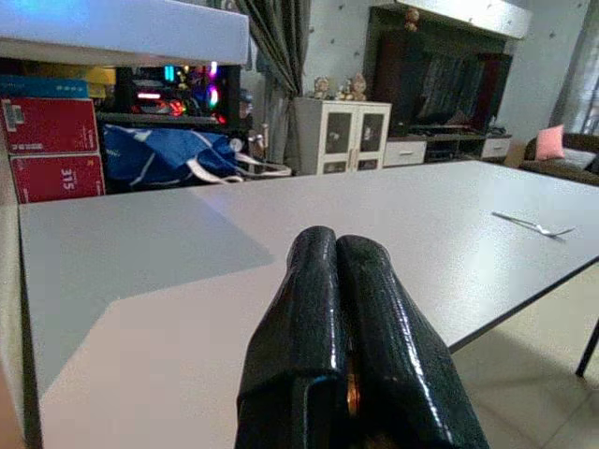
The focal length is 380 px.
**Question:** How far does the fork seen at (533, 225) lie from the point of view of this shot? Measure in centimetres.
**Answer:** ~87.3cm

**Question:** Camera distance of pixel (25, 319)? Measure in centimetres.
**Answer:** ~43.2cm

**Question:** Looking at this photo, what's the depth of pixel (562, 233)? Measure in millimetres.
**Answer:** ~837mm

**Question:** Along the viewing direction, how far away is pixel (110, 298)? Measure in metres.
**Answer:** ~0.459m

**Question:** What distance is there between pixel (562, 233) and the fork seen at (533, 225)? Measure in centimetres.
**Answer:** ~5.7cm

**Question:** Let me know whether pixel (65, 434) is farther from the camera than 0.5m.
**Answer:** nope

